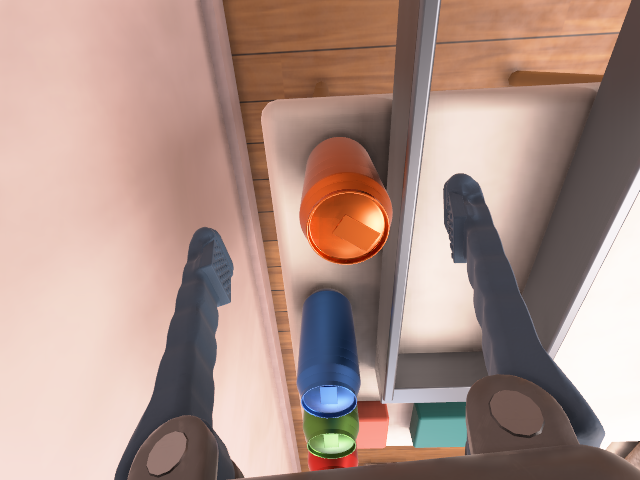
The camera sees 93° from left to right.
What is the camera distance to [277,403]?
1606 millimetres

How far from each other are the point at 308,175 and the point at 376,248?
6.8 cm

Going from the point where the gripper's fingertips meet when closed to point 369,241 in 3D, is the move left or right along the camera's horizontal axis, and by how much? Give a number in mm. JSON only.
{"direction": "right", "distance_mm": 22}

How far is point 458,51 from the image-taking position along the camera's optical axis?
90.7cm

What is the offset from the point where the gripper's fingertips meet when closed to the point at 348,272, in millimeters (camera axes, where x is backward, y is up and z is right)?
(-155, -44, 25)

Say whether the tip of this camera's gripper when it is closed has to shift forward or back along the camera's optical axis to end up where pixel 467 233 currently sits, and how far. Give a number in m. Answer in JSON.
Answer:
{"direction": "back", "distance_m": 0.047}

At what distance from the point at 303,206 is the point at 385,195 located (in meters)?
0.05

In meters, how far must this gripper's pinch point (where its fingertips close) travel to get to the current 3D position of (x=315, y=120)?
0.12

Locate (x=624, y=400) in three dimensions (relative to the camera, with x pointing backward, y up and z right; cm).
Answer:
(-44.7, -23.5, 44.6)

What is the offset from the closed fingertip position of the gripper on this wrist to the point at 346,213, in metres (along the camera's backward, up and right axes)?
(0.009, 0.006, 0.009)

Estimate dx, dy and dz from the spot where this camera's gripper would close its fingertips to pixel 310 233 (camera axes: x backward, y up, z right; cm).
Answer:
(0.2, -0.5, -1.1)

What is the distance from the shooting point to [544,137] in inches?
10.19

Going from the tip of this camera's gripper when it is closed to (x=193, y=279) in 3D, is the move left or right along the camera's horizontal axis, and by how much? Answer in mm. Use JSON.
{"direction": "left", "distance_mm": 64}

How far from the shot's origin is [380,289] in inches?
13.28

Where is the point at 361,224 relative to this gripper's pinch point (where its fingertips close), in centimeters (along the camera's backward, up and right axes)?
(0.7, 0.0, 1.7)

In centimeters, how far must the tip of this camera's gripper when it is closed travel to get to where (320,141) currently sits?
11.4

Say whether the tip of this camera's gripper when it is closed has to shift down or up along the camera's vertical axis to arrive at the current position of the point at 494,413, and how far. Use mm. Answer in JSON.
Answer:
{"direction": "down", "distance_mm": 43}

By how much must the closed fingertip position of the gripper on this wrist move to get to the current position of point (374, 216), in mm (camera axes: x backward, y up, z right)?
(9, 5, 24)

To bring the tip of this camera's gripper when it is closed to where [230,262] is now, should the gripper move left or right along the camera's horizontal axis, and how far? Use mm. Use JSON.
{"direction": "left", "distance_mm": 59}

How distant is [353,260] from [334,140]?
0.11 metres
